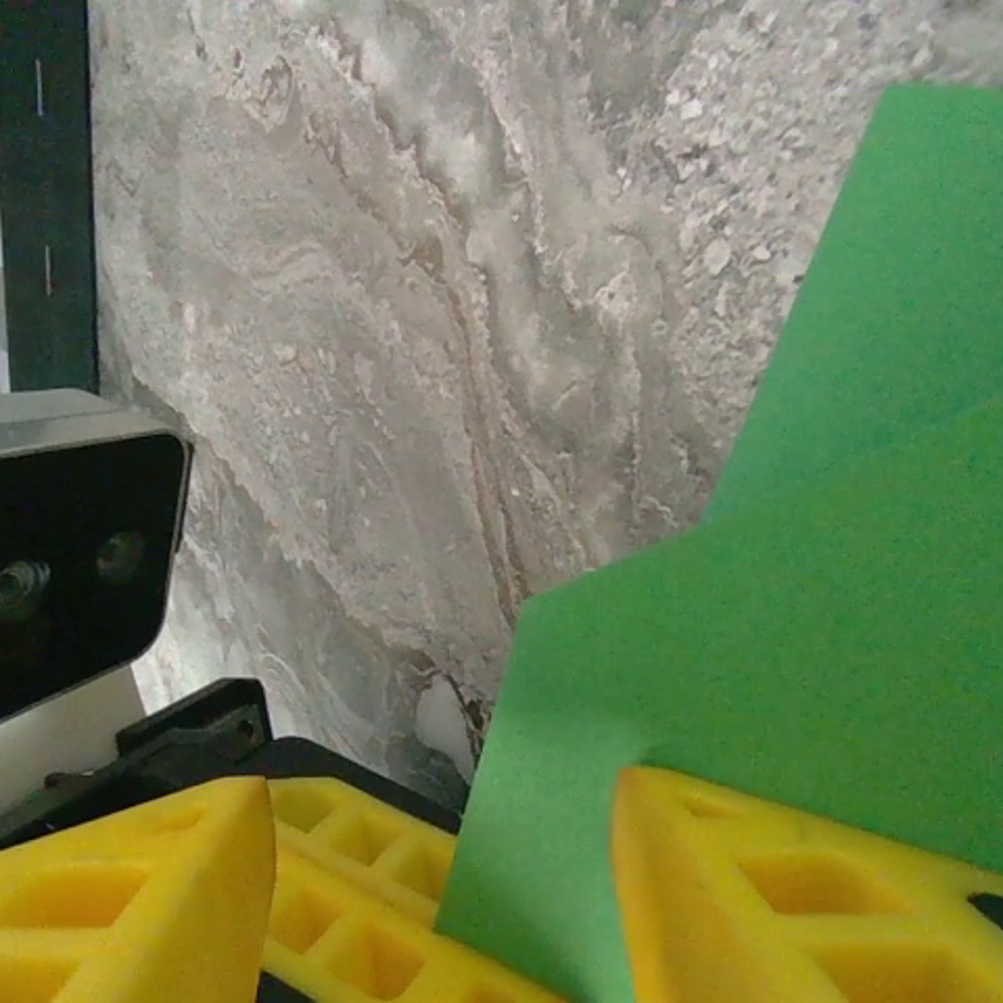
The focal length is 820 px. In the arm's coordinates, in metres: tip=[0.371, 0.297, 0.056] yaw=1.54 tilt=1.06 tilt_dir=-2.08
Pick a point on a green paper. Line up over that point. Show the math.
Green paper: pixel (866, 648)
Spot straight below the gripper: (509, 793)
Gap right in the image ≈ 0.039 m
Gap up in the image ≈ 0.023 m
Image right, in the arm's axes = (cos(yaw), sin(yaw)) = (cos(1.54), sin(1.54)) = (0.031, 1.000)
Image up, in the arm's axes = (-sin(yaw), cos(yaw)) = (-1.000, 0.031)
Move = gap right · image right + gap up · image up = 0.039 · (0.031, 1.000) + 0.023 · (-1.000, 0.031) = (-0.022, 0.040) m
New position = tip + move = (0.371, 0.297) + (-0.022, 0.040) = (0.349, 0.337) m
Length of the move = √((-0.022)² + 0.040²) = 0.046 m
Lined up before the move (within 0.02 m)? 0.046 ≥ 0.02, so no
